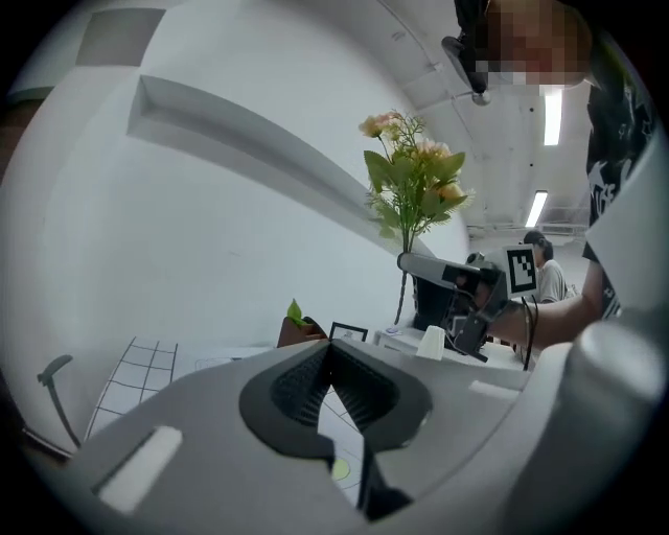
**Which has the larger distance to the camera, point 413,258 or point 456,353?**
point 456,353

**Report the depth value at point 400,328. In meters, please.**
1.311m

**Can you tell me which is farther away, point 458,230 or point 257,271?**
point 458,230

**Work out how far point 284,235 is from the camera's viewpoint. In meters, please.**
0.611m

